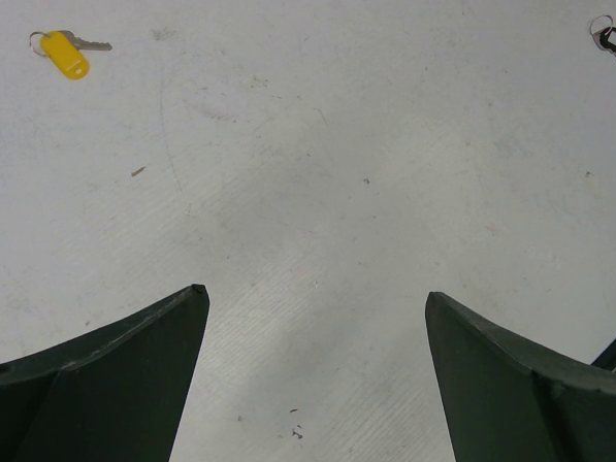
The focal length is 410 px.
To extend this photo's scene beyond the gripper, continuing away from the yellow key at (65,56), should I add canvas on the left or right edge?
right

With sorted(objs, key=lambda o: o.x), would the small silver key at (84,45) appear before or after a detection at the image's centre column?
before

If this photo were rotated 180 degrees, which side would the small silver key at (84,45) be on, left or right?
right

